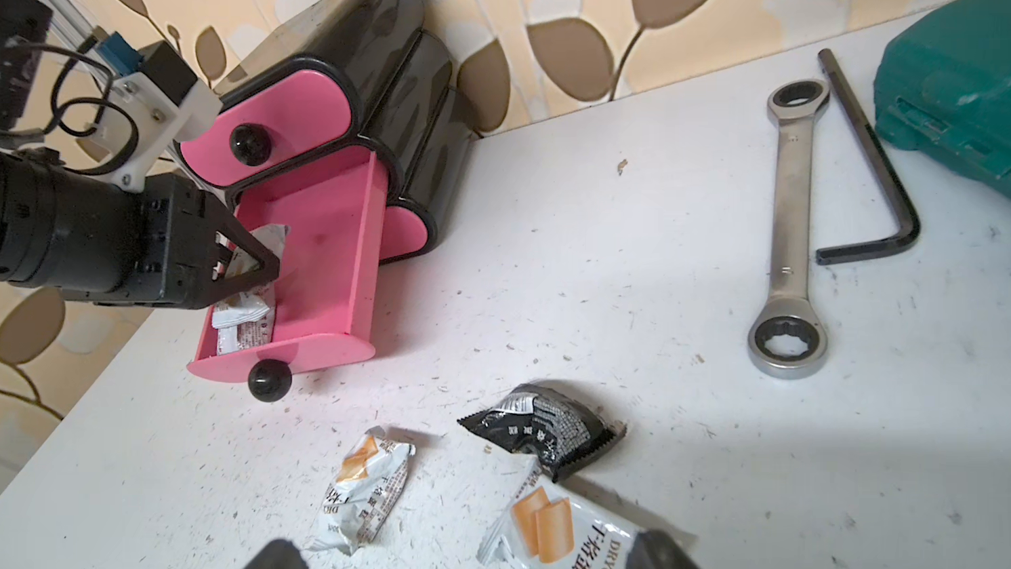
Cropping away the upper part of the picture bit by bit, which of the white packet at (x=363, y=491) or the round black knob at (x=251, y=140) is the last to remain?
the white packet
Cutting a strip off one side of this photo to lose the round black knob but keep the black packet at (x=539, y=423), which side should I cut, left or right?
left
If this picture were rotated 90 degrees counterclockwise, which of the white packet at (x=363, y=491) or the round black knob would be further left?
the round black knob
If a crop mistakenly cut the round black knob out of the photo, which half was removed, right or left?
left
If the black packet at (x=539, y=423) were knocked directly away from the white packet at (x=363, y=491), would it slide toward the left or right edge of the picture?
right
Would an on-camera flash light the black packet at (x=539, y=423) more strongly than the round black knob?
yes
